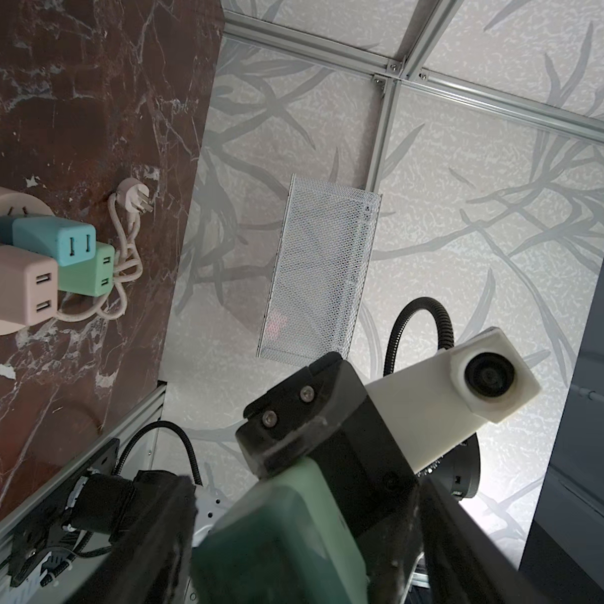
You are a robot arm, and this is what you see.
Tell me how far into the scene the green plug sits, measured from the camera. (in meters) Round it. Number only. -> 0.28
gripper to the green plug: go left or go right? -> left
